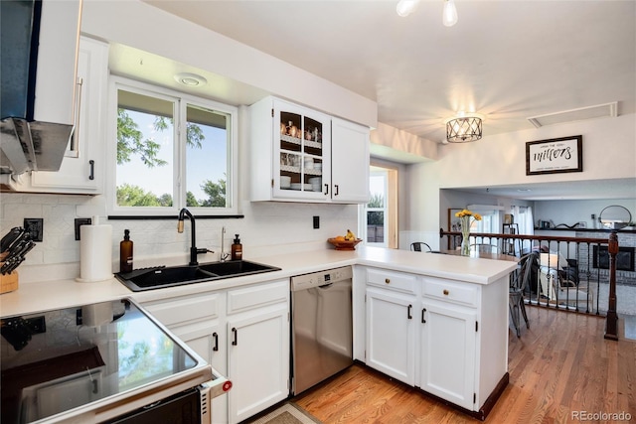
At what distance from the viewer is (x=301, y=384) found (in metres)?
2.03

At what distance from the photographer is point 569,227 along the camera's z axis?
9078 mm

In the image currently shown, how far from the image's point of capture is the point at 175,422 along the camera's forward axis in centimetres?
72

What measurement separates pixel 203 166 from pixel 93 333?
1.61m

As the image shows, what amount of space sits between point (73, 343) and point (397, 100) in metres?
3.17

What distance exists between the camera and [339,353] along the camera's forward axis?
7.49ft

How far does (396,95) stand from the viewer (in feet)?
9.98

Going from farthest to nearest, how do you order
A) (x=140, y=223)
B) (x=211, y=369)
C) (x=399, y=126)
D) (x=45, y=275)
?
(x=399, y=126) > (x=140, y=223) > (x=45, y=275) > (x=211, y=369)

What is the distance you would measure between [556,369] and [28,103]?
3413mm

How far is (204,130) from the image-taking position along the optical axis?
2.39 m

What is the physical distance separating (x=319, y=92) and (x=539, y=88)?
6.68ft

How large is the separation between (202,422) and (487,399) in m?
1.93

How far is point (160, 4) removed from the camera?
5.66 ft

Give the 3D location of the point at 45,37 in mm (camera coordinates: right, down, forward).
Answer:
(-395, -253, 438)

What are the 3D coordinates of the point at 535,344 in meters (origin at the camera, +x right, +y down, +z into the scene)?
(2.10, 1.28, 2.93)

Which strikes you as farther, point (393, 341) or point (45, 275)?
point (393, 341)

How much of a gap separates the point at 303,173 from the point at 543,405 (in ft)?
7.69

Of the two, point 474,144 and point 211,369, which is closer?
point 211,369

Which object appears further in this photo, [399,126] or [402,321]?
[399,126]

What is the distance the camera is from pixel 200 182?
7.71 ft

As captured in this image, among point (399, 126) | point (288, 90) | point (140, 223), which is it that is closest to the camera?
point (140, 223)

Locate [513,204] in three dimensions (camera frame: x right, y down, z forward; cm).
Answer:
(522, -21, 810)

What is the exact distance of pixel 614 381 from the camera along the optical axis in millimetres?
2256
